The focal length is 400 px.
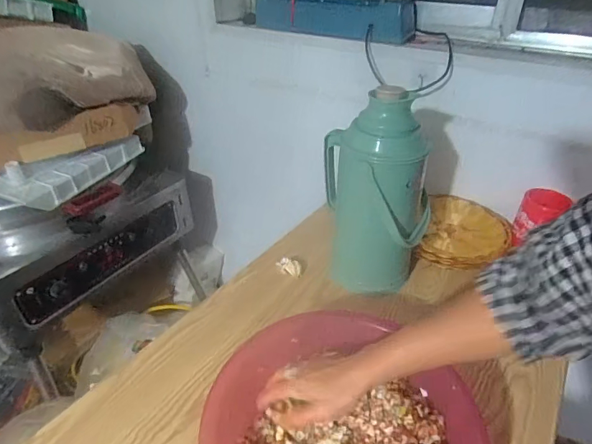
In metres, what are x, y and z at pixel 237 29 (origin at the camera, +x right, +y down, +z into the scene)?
(-0.170, -0.569, 1.159)

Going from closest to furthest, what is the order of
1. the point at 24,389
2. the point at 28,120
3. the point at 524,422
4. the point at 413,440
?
the point at 413,440, the point at 524,422, the point at 28,120, the point at 24,389

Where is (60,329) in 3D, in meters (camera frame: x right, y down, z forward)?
(-0.825, 0.375, 1.431)

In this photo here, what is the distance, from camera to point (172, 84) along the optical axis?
1404mm

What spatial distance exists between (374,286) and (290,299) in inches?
6.58

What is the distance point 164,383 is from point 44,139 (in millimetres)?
752

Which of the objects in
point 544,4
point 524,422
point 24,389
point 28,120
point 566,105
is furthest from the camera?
point 24,389

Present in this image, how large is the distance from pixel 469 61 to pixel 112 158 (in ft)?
3.16

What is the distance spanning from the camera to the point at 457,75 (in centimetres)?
83.4

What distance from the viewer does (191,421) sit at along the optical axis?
0.58m

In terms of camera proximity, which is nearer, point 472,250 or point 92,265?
point 472,250

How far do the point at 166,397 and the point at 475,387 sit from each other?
47.8cm

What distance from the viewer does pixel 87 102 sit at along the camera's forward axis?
1.02 m

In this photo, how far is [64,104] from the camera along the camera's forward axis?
38.98 inches

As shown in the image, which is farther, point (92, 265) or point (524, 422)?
point (92, 265)

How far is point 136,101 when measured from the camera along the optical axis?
46.31 inches

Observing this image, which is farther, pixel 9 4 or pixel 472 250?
pixel 9 4

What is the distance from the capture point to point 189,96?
144.1 centimetres

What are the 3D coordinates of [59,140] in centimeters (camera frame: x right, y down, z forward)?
(-62.4, -21.7, 106.3)

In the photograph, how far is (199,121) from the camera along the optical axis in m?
1.50

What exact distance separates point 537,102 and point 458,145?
17.2cm

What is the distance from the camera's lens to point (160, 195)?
1327 millimetres

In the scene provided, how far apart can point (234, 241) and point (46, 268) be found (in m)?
0.85
